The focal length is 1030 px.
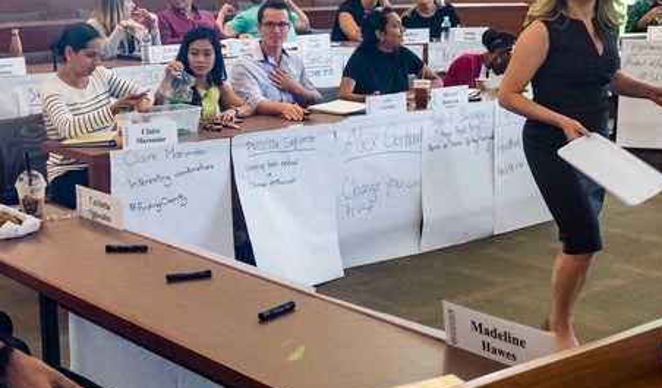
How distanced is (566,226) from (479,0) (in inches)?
243

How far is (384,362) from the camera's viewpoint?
1903 mm

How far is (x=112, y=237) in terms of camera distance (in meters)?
2.78

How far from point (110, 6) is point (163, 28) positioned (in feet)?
1.48

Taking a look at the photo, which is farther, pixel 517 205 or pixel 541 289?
pixel 517 205

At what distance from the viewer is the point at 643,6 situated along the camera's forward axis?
7582 millimetres

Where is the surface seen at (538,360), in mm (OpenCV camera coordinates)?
(304, 245, 1529)

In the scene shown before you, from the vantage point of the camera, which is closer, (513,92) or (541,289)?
(513,92)

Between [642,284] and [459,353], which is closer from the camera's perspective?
[459,353]

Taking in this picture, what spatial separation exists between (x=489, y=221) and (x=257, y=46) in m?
1.48

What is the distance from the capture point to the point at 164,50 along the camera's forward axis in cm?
574

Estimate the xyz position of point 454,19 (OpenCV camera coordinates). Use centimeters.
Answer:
(86, -121, 715)

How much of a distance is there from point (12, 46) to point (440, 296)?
2.86 m

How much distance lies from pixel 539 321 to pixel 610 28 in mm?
1264

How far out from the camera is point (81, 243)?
271 cm

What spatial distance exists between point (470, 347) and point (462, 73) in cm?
376

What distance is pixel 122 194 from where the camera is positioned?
377 centimetres

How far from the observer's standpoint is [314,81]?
21.2 ft

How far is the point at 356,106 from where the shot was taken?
4662mm

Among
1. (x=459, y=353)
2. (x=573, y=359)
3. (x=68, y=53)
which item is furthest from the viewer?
(x=68, y=53)

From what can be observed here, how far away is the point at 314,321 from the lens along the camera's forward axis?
2.12 metres

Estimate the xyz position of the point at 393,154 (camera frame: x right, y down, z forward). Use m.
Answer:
(0.29, -0.18, 4.72)

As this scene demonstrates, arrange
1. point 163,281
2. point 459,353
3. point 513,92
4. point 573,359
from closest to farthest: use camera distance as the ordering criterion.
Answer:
point 573,359, point 459,353, point 163,281, point 513,92
